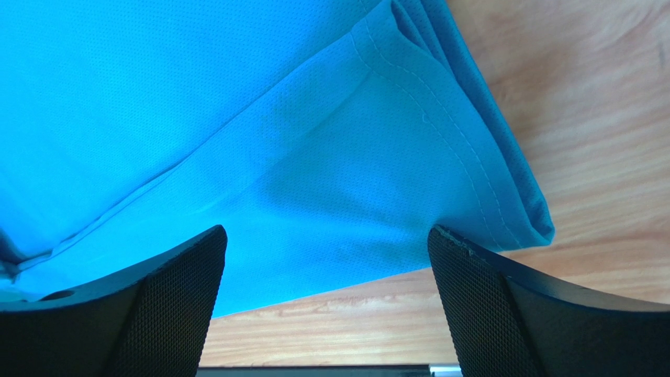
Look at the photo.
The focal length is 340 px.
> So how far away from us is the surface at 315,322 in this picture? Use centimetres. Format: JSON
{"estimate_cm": 21.5}
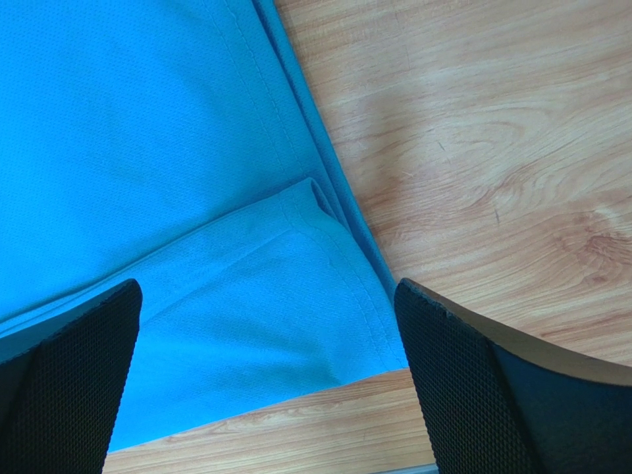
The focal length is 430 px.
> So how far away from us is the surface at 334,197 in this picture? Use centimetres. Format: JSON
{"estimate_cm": 18.6}
